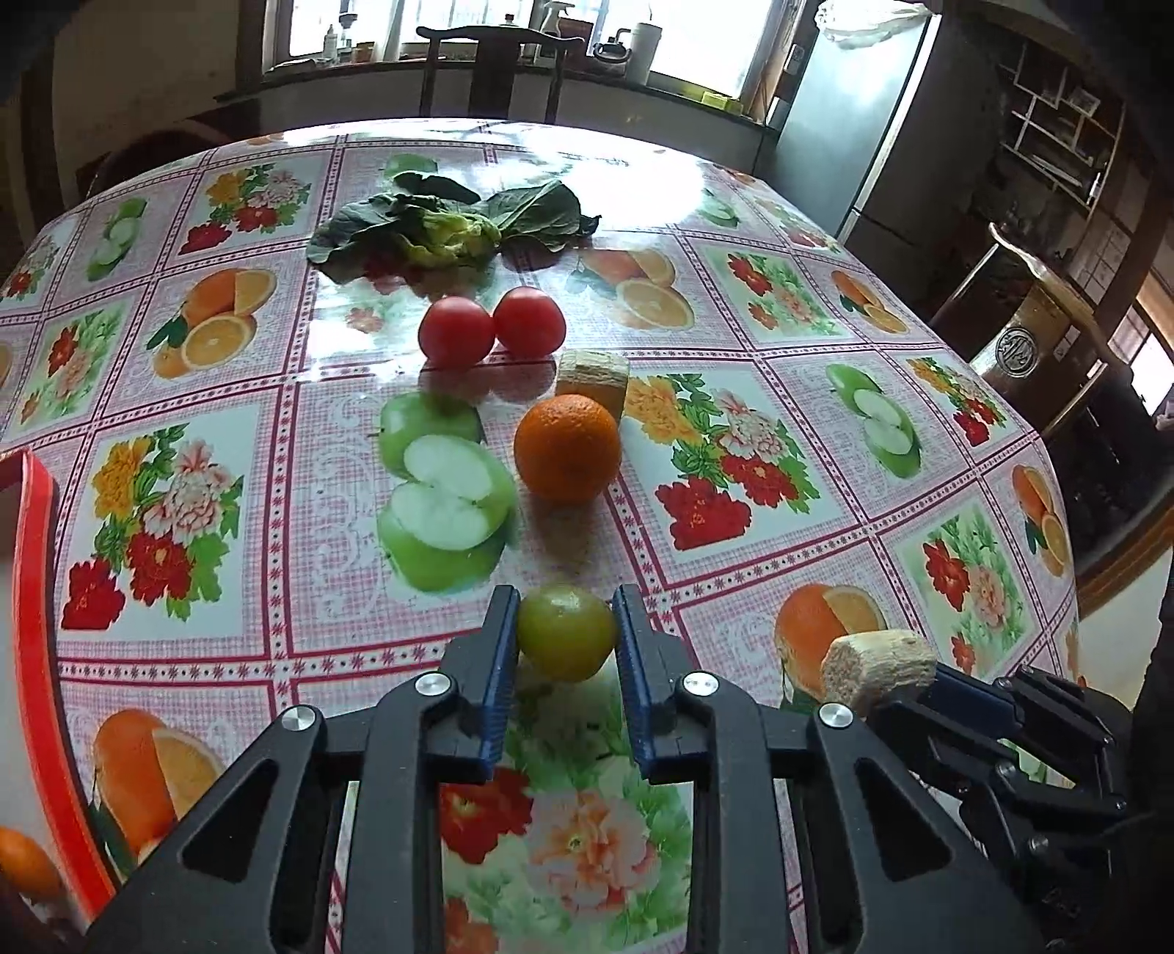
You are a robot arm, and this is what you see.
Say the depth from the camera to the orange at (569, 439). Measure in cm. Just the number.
14.0

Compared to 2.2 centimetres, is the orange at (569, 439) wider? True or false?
True

